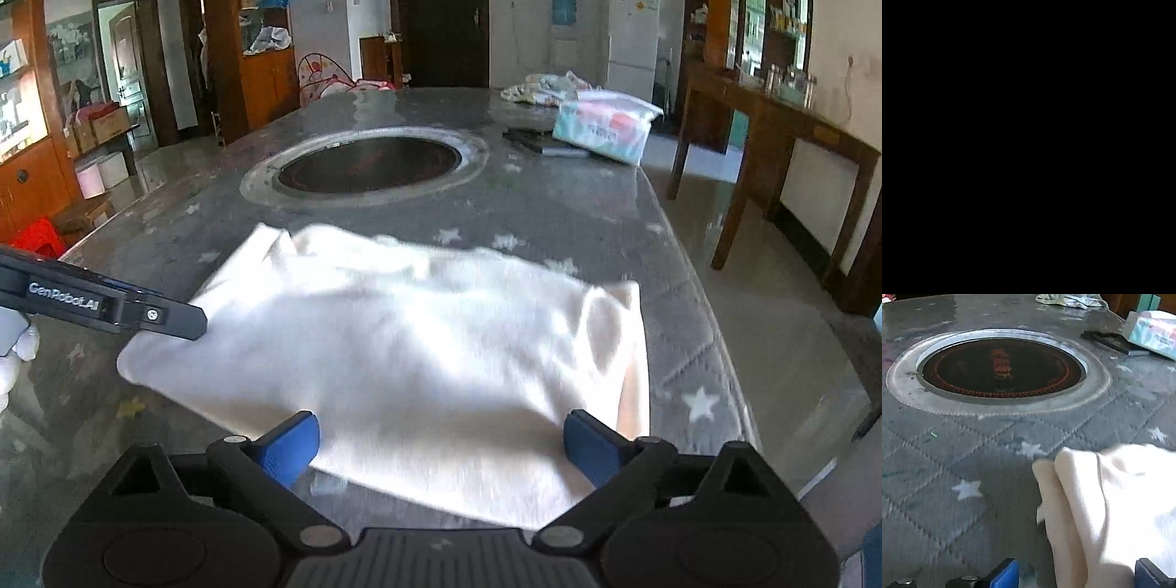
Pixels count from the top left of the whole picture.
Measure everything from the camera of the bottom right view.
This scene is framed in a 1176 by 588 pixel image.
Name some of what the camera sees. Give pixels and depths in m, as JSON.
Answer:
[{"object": "grey star-patterned table cover", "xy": [895, 492], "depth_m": 0.215}, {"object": "round black hotplate", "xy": [999, 372], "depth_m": 0.399}, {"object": "crumpled patterned cloth", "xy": [1071, 294], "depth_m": 0.822}, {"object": "tissue pack", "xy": [1159, 336], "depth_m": 0.498}]

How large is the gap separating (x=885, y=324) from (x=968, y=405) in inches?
18.02

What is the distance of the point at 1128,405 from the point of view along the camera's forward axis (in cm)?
35.1

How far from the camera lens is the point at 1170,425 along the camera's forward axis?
32.8 centimetres

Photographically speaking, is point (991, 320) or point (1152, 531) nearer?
point (1152, 531)

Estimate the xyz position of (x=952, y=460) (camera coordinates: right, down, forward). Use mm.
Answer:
(-66, 15, 248)

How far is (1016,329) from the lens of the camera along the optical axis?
0.56 metres

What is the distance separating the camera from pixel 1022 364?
429 millimetres

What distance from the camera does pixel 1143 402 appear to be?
365 mm

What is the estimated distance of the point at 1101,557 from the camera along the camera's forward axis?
15.2 centimetres

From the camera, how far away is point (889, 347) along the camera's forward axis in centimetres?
47.0

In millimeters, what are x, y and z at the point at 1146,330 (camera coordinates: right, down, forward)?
(207, -213, 498)

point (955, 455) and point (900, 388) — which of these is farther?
point (900, 388)

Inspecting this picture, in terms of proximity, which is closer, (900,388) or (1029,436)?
(1029,436)

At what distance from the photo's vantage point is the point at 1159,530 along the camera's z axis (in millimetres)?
176

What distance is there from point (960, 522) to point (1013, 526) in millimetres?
37

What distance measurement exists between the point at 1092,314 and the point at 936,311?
0.41 m

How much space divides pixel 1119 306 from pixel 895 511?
7.724 ft
